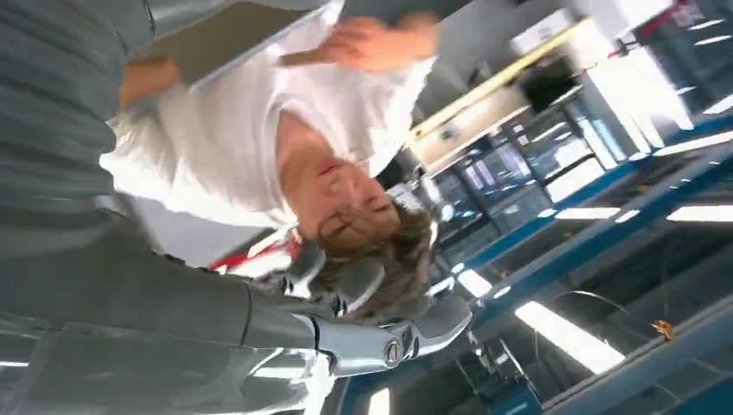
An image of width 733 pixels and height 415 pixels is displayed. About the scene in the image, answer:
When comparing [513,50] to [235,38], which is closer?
[235,38]

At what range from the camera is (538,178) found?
207.92 inches

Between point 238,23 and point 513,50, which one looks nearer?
point 238,23

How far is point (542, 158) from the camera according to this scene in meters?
5.241

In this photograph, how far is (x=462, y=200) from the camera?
5480mm

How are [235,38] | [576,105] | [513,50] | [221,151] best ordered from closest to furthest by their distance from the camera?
[235,38] → [221,151] → [513,50] → [576,105]

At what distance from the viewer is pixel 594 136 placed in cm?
510.4

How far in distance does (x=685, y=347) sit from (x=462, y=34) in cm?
228.5

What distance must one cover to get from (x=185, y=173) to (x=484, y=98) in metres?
2.608

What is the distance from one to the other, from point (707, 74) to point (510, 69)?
4181 mm

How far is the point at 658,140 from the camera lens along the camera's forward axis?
499.6cm

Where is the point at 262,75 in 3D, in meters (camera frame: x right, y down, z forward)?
(-0.168, -0.217, 0.601)

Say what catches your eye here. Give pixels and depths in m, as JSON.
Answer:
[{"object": "person", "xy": [260, 139], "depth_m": 0.602}]

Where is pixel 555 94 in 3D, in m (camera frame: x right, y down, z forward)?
(1.365, -0.840, 2.693)

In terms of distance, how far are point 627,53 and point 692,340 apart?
4216 mm

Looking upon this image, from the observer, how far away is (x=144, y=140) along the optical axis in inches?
21.46

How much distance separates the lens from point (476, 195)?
17.821ft

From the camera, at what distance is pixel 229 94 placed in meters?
0.596
